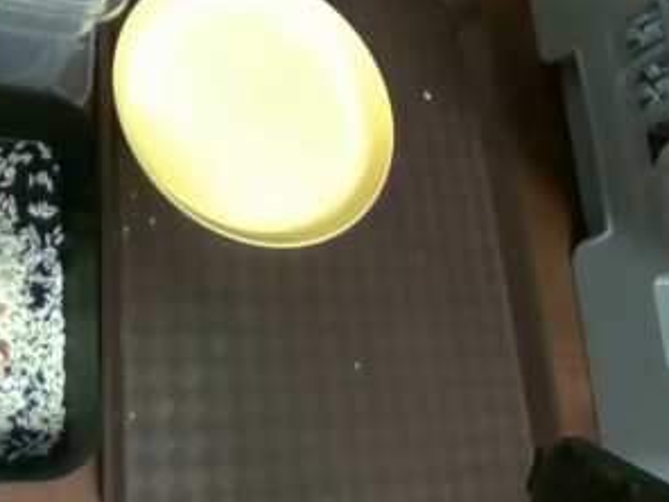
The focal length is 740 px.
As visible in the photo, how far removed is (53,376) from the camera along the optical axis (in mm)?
350

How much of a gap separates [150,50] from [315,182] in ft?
0.423

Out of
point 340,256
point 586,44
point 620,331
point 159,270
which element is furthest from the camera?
point 586,44

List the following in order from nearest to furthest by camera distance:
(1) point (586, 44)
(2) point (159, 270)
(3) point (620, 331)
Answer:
(2) point (159, 270)
(3) point (620, 331)
(1) point (586, 44)

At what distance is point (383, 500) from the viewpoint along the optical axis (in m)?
0.435

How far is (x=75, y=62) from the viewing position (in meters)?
0.391

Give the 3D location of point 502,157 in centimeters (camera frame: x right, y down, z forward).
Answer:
(11.7, -6.8, 55.4)

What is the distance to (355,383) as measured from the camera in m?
0.446

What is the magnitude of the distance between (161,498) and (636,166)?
0.383 m

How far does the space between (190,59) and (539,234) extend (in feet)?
0.923

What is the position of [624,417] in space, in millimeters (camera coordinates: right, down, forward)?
(186, 109, 528)

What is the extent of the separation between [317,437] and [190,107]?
20.5 cm

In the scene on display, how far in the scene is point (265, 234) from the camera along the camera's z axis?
17.02 inches

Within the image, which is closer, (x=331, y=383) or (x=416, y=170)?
(x=331, y=383)

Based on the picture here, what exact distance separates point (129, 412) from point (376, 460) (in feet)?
0.493

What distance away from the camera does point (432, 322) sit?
0.487 metres

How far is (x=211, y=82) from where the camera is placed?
1.449 ft

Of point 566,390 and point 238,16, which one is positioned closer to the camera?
point 238,16

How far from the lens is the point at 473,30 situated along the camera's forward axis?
1.877 feet

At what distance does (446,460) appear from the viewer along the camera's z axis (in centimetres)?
46.6

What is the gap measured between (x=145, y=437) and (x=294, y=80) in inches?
9.50

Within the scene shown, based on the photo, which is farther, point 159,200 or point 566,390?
point 566,390

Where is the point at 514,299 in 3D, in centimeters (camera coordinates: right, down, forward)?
(11.8, 3.2, 52.9)
